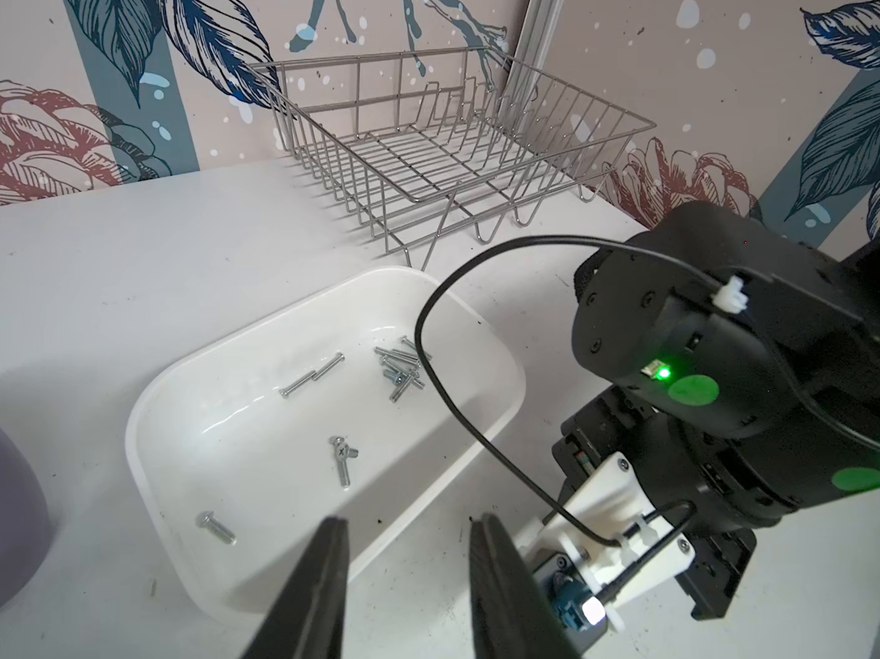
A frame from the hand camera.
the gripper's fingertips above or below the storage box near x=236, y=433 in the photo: Below.
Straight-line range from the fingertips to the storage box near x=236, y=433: 0.255 m.
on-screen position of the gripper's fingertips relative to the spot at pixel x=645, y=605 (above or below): Above.
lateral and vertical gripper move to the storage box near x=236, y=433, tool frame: 0.129 m to the left, 0.139 m down.
